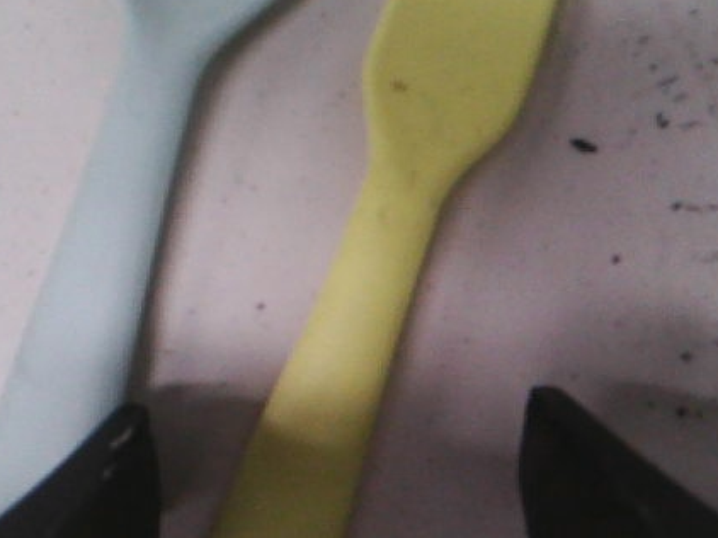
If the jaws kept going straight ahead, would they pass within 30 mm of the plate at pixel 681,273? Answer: no
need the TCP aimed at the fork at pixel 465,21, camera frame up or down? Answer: up
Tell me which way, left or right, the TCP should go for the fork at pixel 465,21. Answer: right
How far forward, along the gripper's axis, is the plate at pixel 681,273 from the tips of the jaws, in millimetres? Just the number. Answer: 23
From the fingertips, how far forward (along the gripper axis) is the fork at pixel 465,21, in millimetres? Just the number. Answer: 30
